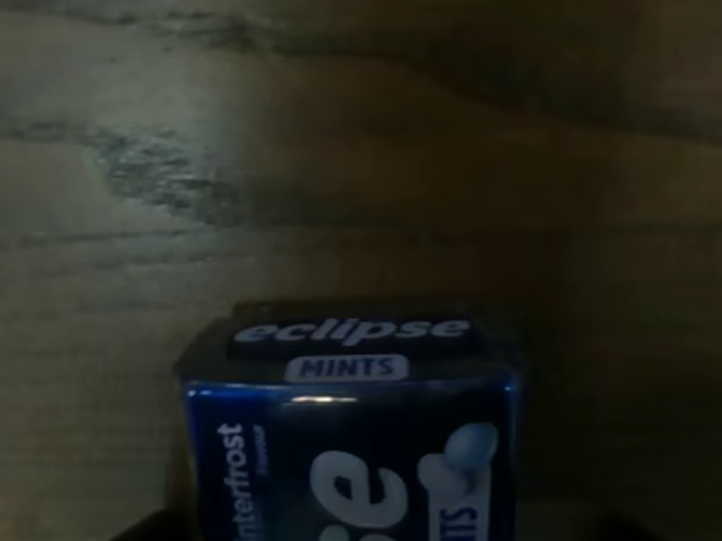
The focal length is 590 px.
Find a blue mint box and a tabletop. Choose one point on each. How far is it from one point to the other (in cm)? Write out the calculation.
Blue mint box: pixel (346, 489), depth ≈ 6.9 cm
Tabletop: pixel (690, 199), depth ≈ 7.8 cm
Offset in the image plane ≈ 5.7 cm
Depth offset = 7.8 - 6.9 = 0.9 cm
Straight-line distance = √(offset in the image plane² + depth offset²) = √(5.7² + 0.9²) = 5.8 cm
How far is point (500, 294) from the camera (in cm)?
8.4
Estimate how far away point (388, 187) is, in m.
0.080
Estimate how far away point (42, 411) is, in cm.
9.1
